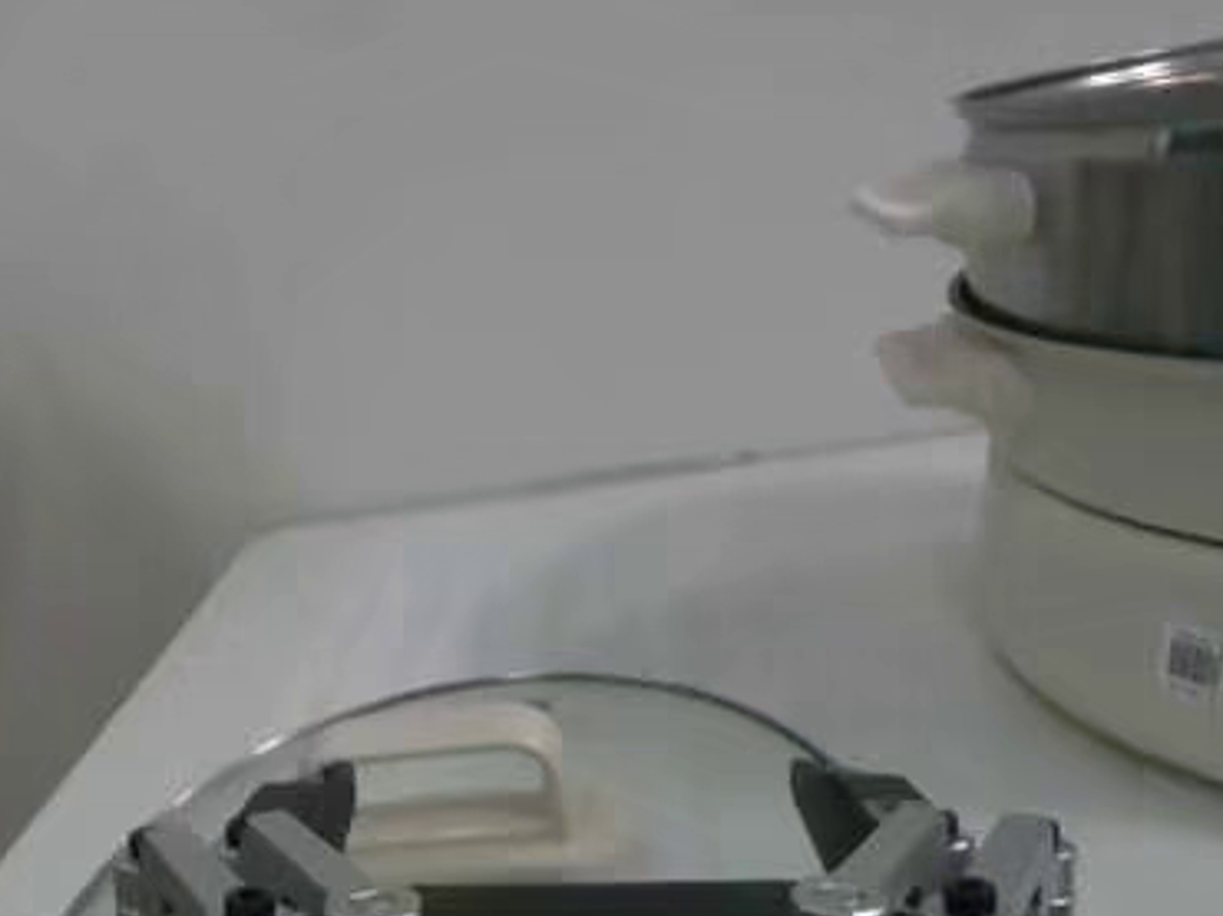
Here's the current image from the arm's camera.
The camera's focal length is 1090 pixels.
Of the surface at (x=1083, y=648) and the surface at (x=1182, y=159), the surface at (x=1083, y=648) is lower.
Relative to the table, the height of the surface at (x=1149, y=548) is 8.5 cm.
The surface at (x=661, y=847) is 0.0 cm above the table.
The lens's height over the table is 24.5 cm.
